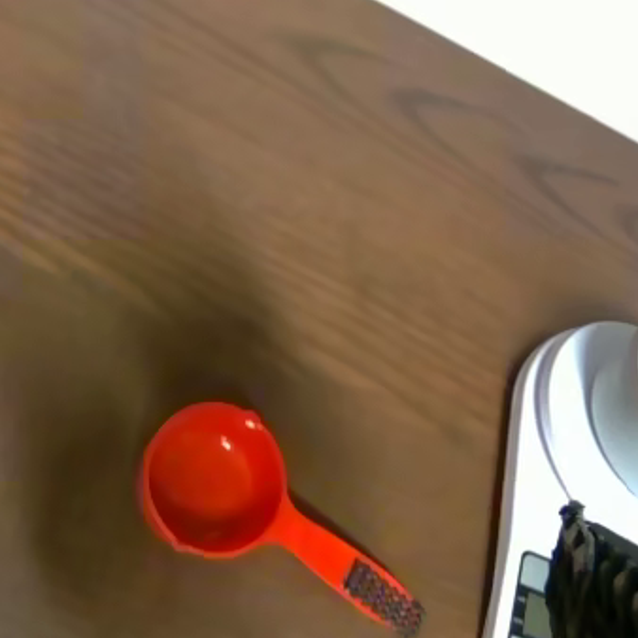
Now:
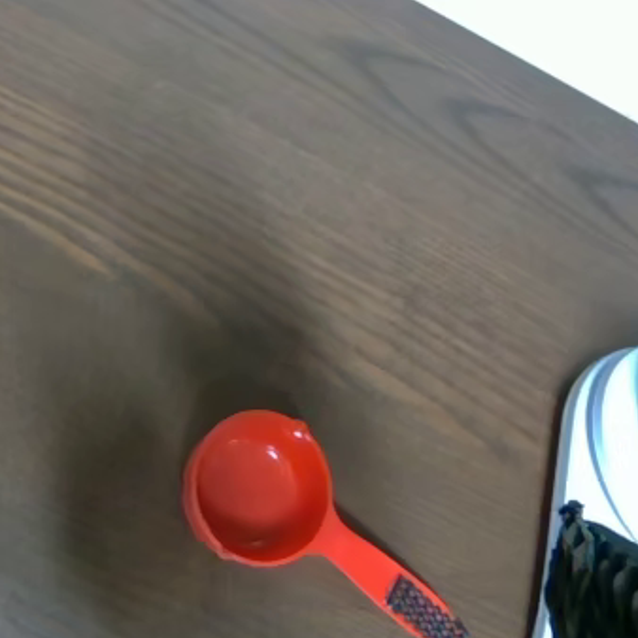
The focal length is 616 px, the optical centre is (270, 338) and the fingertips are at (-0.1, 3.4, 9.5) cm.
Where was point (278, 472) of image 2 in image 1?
[232, 463]
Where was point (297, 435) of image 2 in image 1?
[249, 425]
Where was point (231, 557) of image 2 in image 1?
[186, 550]
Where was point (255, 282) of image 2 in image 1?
[207, 275]
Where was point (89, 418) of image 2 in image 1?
[42, 419]
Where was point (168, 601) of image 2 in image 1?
[126, 596]
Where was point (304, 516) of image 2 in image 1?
[259, 505]
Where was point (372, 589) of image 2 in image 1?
[329, 575]
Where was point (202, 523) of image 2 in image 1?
[157, 517]
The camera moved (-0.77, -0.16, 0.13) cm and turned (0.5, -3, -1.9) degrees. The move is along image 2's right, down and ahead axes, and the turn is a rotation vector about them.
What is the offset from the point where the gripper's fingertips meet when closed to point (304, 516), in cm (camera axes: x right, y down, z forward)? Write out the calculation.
In image 1: (259, 505)
Lens distortion: small
Corrected for the turn = (259, 505) rotated by (-0.5, 3, 1.9) degrees = (286, 511)
Parallax in x = 286 - 304 = -18 px
Pixels from centre = 286 - 270 = 16 px
Depth = (focal length × move right - pixels from centre × move ahead) / parallax = (616 × (-0.77) - 16 × 0.13) / (-18) = (-474.32 - 2.08) / (-18) = -476.4 / (-18) = 26.5 cm
Right of the camera = (x - centre x) × depth / focal length = (304 - 270) × 26.5 / 616 = 1.5 cm
Down from the camera = (y - centre y) × depth / focal length = (516 - 338) × 26.5 / 616 = 7.7 cm
From the fingertips = (right, down, depth) - fingertips = (1.5, 7.7, 26.5) - (-0.1, 3.4, 9.5) = (1.6, 4.3, 17.0) cm
Between the fingers? no
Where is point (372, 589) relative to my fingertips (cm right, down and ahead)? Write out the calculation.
In image 1: (329, 575)
Lens distortion: small
Corrected for the turn = (329, 575) rotated by (-0.5, 3, 1.9) degrees = (354, 585)
Parallax in x = 354 - 372 = -18 px
Pixels from centre = 354 - 270 = 84 px
Depth = (focal length × move right - pixels from centre × move ahead) / parallax = (616 × (-0.77) - 84 × 0.13) / (-18) = (-474.32 - 10.92) / (-18) = -485.24 / (-18) = 27.0 cm
Right of the camera = (x - centre x) × depth / focal length = (372 - 270) × 27.0 / 616 = 4.5 cm
Down from the camera = (y - centre y) × depth / focal length = (589 - 338) × 27.0 / 616 = 11.0 cm
From the fingertips = (right, down, depth) - fingertips = (4.5, 11.0, 27.0) - (-0.1, 3.4, 9.5) = (4.6, 7.6, 17.5) cm
Between the fingers? no
